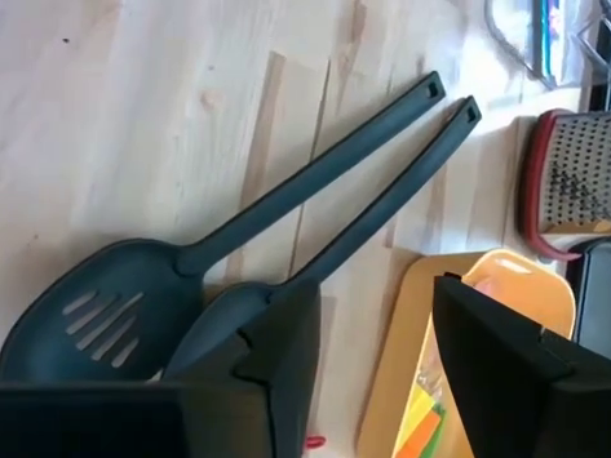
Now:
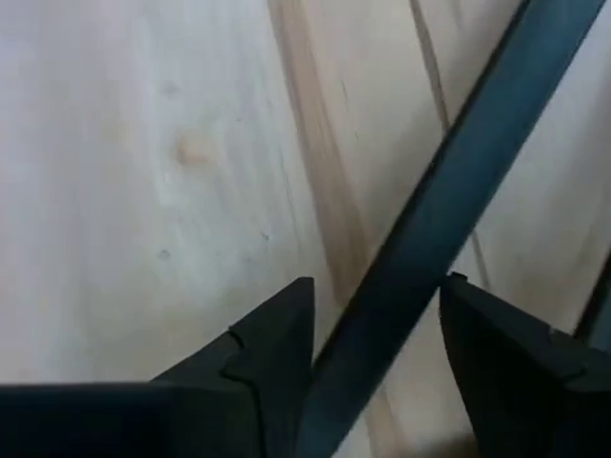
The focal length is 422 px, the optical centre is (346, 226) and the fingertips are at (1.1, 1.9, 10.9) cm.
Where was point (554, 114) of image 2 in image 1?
[354, 171]
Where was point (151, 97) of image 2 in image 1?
[201, 65]
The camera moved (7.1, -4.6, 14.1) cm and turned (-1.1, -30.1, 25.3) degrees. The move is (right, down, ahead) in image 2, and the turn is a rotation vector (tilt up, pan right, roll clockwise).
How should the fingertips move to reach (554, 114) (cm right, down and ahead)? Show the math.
Same point in image 1: (354, 171)
Lens distortion: small, but there's too little parallax to triangulate reliably
Estimated depth ≈ 13.1 cm
Right of the camera = (x - centre x) · depth / focal length = (554 - 346) · 13.1 / 422 = 6.5 cm
Down from the camera = (y - centre y) · depth / focal length = (114 - 226) · 13.1 / 422 = -3.5 cm
Offset = (right, down, depth) - fingertips = (6.5, -3.5, 13.1) - (1.1, 1.9, 10.9) = (5.4, -5.4, 2.2) cm
Between the fingers? no
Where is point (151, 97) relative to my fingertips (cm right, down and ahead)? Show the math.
Same point in image 1: (201, 65)
Lens distortion: small
Without the rotation = (201, 65) rotated by (1.1, 30.1, -25.3) degrees = (369, 93)
Shift in x = 369 - 151 = 218 px
Pixels from centre = 369 - 346 = 23 px
Depth = (focal length · move right - pixels from centre · move ahead) / shift = (422 · 7.1 - 23 · 14.1) / 218 = (2996.2 - 324.3) / 218 = 2671.9 / 218 = 12.3 cm
Right of the camera = (x - centre x) · depth / focal length = (151 - 346) · 12.3 / 422 = -5.7 cm
Down from the camera = (y - centre y) · depth / focal length = (97 - 226) · 12.3 / 422 = -3.8 cm
Offset = (right, down, depth) - fingertips = (-5.7, -3.8, 12.3) - (1.1, 1.9, 10.9) = (-6.8, -5.7, 1.4) cm
Between the fingers? no
